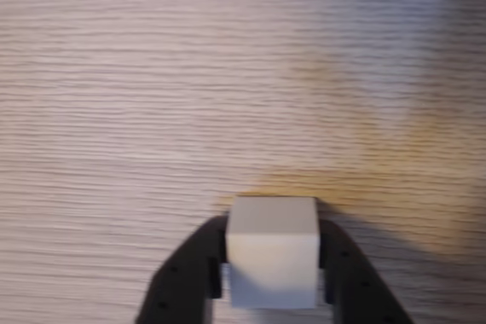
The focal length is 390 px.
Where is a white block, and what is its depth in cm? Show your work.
Position in the image: (272, 252)
Endpoints: (226, 251), (318, 253)
Size in pixels = sqrt((318 - 226)**2 + (253 - 251)**2) = 92 px
True size ~ 2.8 cm
Depth = focal length * true size / size in pixels = 390 * 2.8 / 92 = 11.9 cm
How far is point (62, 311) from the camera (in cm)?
15.1
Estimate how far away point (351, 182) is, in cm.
13.1
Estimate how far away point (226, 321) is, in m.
0.152
